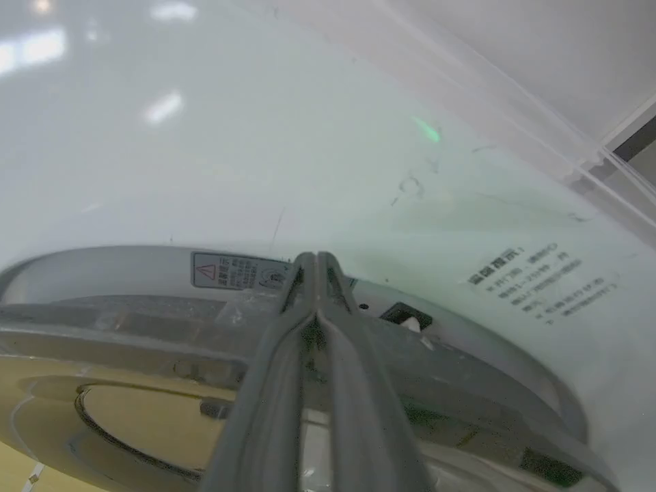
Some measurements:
(1) The point at [81, 239]: how much farther than the point at [106, 73]? No need to be exact. Spell it out.
Solution: five centimetres
(2) The point at [441, 236]: how much farther than the point at [231, 24]? No need to be exact. Spell it out.
Solution: four centimetres
(3) The point at [620, 402]: how much farther than the point at [246, 167]? No need to be exact. Spell it out.
Solution: seven centimetres
(4) In this picture, how far from the camera is the point at [52, 28]? No need to be exact. Spell it out.
Solution: eight centimetres
(5) I'd like to know the distance between the point at [231, 24] and the point at [81, 239]. No need to be exact. Spell it out.
Solution: eleven centimetres
